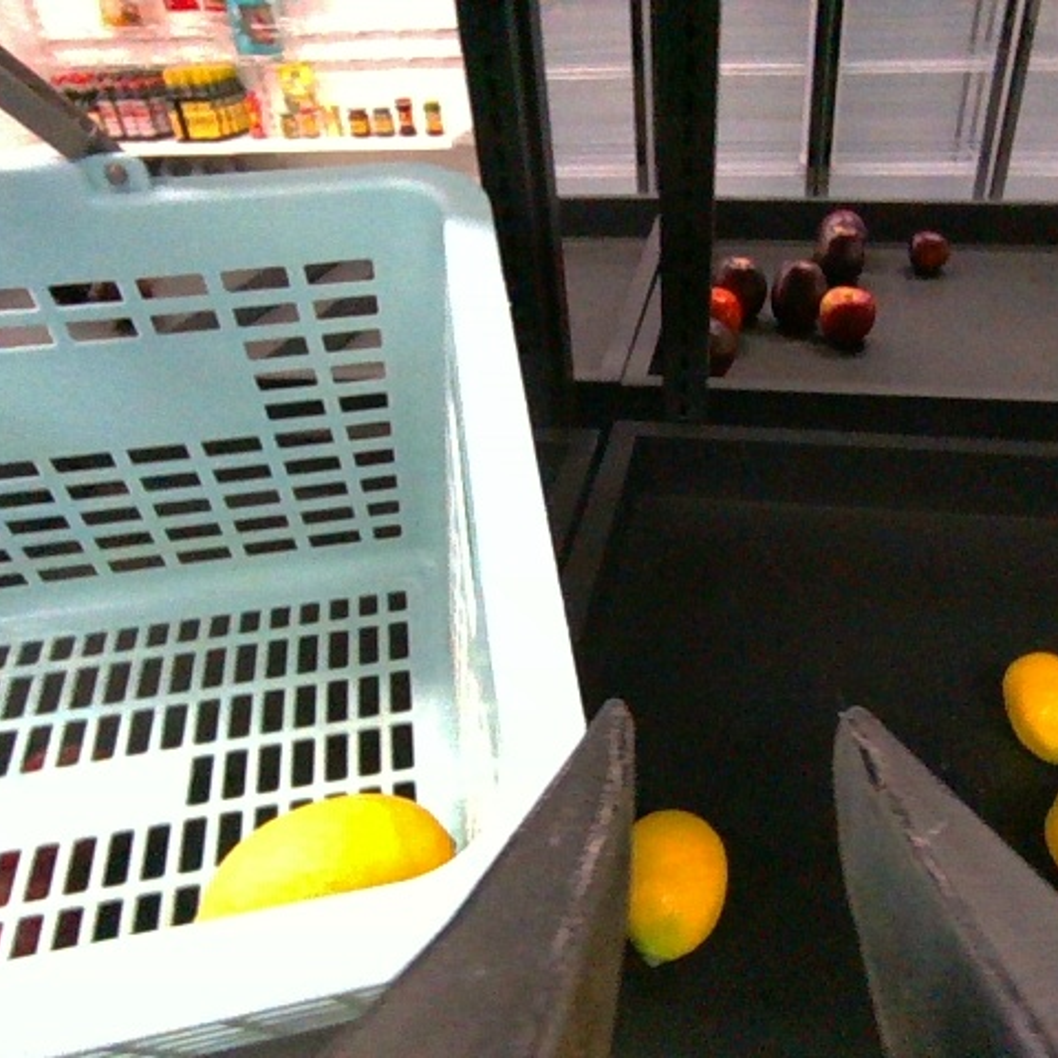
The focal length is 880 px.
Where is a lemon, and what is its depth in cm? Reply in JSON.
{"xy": [675, 849], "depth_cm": 48.9}
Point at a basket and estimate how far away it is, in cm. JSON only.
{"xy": [254, 571], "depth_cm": 42.5}
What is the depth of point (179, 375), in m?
0.349
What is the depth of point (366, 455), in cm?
40.8
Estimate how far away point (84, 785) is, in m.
0.360
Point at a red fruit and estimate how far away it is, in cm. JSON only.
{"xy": [847, 307], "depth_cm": 113.9}
